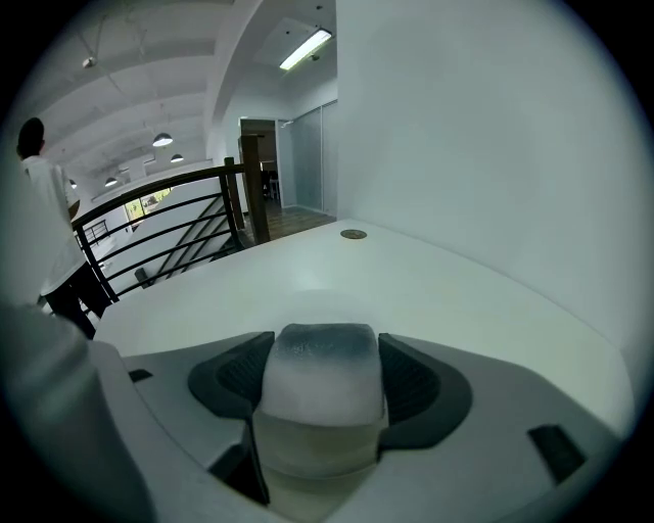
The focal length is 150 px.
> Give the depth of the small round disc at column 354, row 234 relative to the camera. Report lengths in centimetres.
37.5 centimetres
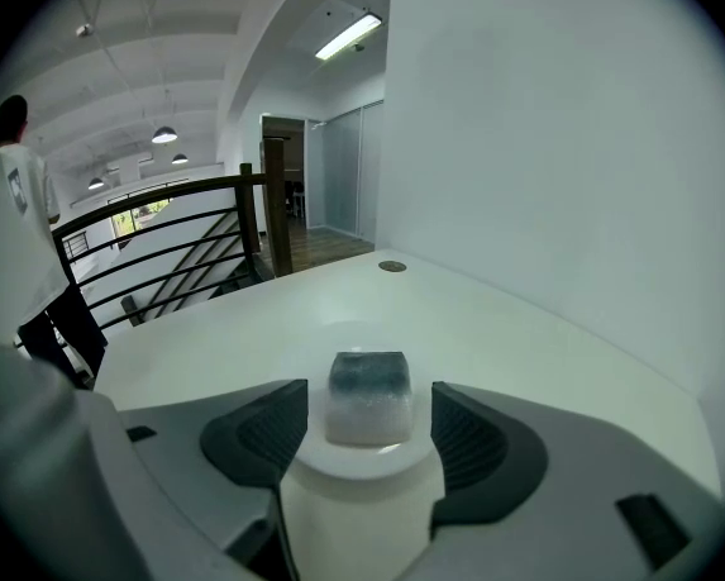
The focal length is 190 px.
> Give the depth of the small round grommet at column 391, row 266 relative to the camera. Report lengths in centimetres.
41.7 centimetres
